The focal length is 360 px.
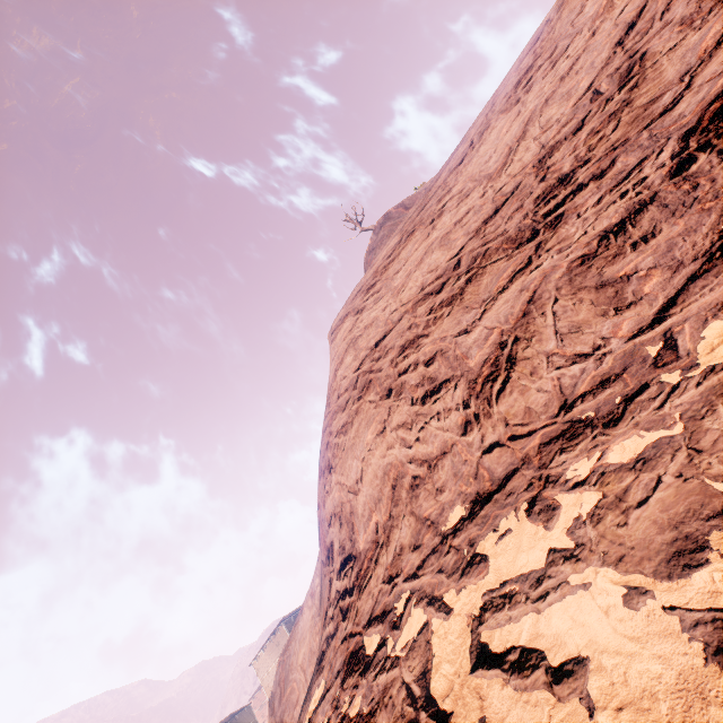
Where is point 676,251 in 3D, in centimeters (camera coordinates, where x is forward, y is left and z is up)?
(272, -237, 83)

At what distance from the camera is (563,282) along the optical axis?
366cm

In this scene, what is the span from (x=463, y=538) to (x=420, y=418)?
76.3 inches

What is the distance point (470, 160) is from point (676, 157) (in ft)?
21.6

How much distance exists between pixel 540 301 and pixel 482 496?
2.11 m

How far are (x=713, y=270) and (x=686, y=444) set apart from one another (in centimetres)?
139

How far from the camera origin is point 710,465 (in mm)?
1569

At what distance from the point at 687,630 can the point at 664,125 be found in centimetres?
454

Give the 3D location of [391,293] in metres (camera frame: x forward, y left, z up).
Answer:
(8.60, -0.71, 1.63)

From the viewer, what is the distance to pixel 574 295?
3465 mm

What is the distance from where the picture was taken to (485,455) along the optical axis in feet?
11.6

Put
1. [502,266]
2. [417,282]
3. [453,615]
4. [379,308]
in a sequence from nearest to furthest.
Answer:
[453,615] → [502,266] → [417,282] → [379,308]

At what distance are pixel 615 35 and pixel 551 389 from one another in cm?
625

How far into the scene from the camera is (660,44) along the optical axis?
14.9 ft

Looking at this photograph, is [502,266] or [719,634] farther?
[502,266]

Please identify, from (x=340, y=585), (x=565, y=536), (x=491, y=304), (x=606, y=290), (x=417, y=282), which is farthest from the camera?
(x=417, y=282)

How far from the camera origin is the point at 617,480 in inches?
78.7

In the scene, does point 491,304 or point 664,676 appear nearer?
point 664,676

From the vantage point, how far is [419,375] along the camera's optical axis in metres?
5.29

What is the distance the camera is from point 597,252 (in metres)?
3.46

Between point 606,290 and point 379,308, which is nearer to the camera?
point 606,290

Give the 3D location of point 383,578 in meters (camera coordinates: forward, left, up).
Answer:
(4.15, -0.25, -2.50)

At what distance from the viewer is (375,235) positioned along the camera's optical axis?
26062mm
